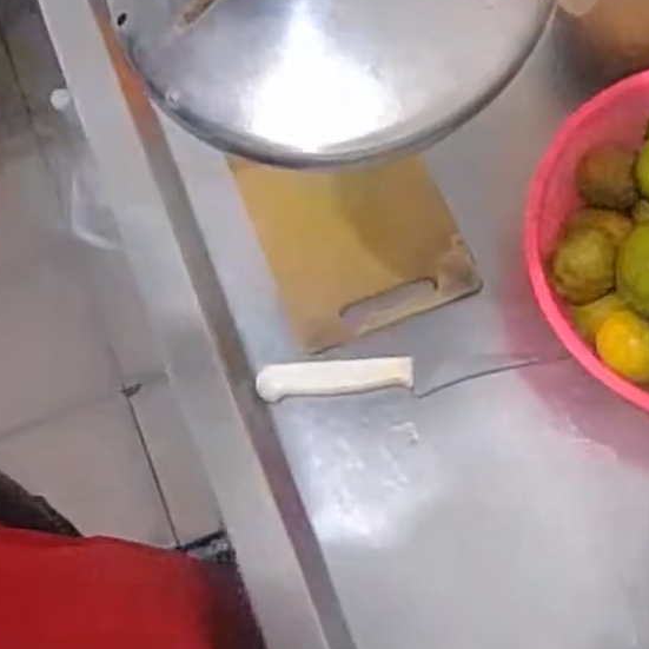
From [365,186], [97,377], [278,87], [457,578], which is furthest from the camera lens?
[97,377]

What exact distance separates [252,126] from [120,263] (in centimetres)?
132.2

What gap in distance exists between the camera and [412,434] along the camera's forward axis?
0.651 m

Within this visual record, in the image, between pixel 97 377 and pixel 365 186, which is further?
pixel 97 377

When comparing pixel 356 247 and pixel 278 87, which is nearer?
pixel 278 87

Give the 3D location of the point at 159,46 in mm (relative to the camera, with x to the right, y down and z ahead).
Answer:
(-72, -123, 409)

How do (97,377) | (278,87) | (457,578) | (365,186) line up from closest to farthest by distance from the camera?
(278,87), (457,578), (365,186), (97,377)

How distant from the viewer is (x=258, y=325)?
71.2 centimetres

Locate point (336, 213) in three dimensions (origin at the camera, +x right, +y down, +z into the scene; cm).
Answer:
(1.1, -8.7, 70.7)

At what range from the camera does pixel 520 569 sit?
24.50 inches

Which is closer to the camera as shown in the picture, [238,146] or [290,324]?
[238,146]

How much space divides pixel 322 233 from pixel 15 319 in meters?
1.119

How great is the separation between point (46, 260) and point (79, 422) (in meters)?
0.304

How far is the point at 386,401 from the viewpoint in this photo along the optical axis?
0.657m

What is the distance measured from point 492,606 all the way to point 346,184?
1.122ft

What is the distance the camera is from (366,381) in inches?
25.98

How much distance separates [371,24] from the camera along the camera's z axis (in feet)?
1.304

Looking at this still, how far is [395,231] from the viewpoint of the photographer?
27.10 inches

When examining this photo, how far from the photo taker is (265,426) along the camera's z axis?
0.666 meters

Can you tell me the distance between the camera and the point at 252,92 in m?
0.399

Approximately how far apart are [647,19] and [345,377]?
0.359 m

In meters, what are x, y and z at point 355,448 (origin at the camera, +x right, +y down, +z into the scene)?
(0.024, 0.092, 0.651)

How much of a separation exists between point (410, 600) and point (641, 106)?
15.93 inches
